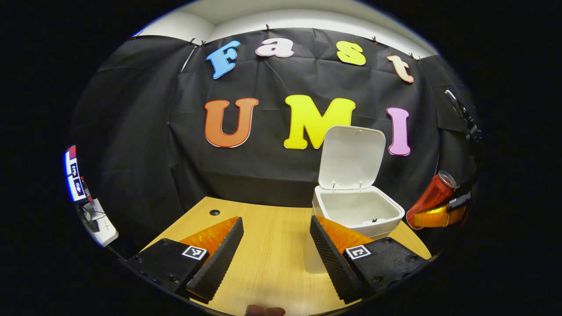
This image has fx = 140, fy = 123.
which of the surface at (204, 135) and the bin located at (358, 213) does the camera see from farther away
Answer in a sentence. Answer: The surface at (204, 135), it's more distant.
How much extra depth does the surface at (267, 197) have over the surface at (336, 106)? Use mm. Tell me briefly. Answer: 101 mm, approximately.
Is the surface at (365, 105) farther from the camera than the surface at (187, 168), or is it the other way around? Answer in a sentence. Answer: The surface at (187, 168) is further away.
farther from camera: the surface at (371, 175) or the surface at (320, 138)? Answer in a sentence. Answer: The farther one is the surface at (320, 138).
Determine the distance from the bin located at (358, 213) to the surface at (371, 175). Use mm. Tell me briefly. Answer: About 148 mm apart.
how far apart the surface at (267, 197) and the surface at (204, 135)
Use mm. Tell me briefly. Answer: Best guess: 467 mm.
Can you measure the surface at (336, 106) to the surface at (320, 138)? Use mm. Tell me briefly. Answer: Roughly 183 mm in a straight line.
